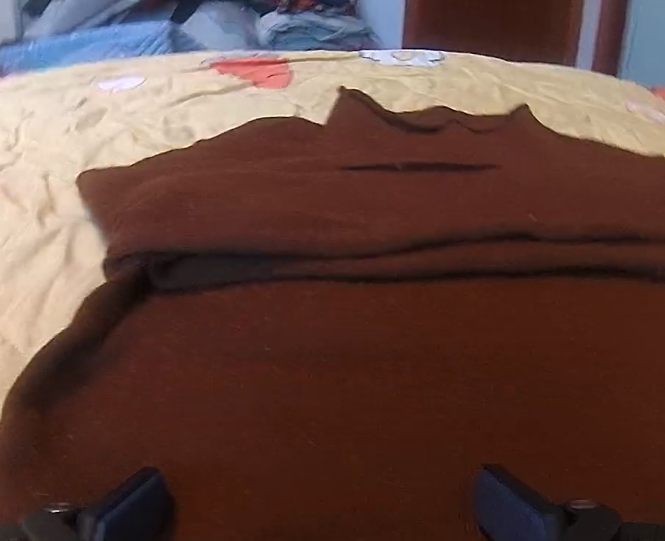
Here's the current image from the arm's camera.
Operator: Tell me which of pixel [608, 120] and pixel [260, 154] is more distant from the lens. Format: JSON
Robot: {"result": "pixel [608, 120]"}
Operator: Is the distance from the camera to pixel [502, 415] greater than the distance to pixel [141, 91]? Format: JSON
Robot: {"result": false}
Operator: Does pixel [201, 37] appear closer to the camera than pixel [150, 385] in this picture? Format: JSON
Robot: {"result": false}
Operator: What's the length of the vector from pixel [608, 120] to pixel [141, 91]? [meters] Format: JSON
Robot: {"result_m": 0.465}
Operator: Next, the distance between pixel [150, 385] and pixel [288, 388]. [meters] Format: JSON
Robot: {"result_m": 0.047}
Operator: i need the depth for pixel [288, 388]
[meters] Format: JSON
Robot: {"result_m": 0.178}
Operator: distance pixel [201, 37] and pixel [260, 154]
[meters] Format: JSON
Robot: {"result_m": 1.679}
